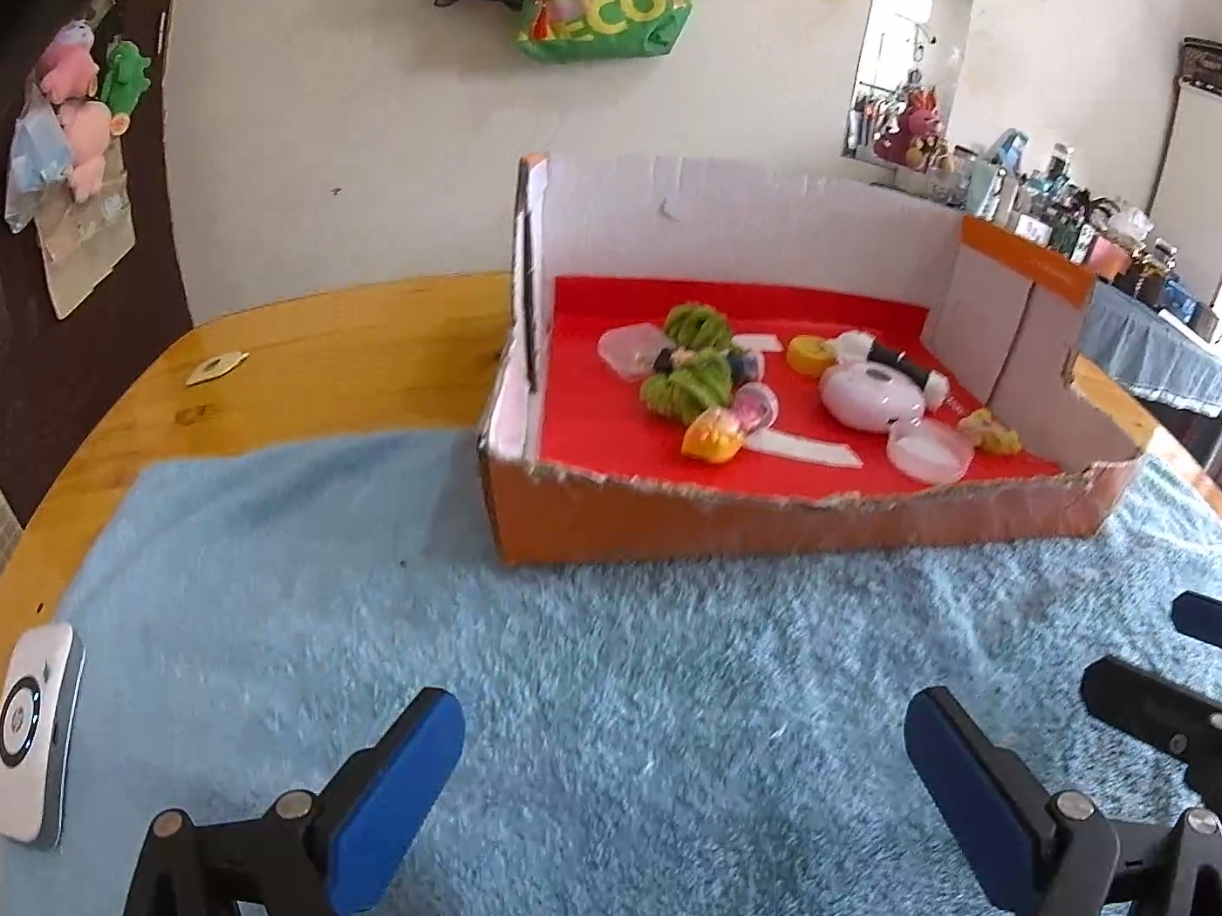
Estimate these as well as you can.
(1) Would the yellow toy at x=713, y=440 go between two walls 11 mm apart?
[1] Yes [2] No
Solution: 2
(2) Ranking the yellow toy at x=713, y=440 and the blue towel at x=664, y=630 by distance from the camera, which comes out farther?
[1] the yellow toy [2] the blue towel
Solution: 1
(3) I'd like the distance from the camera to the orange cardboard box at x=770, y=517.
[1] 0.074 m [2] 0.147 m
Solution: 2
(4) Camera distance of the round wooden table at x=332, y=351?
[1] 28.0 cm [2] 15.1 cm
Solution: 1
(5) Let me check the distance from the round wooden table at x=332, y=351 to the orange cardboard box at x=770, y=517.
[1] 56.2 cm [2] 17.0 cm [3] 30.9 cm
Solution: 3
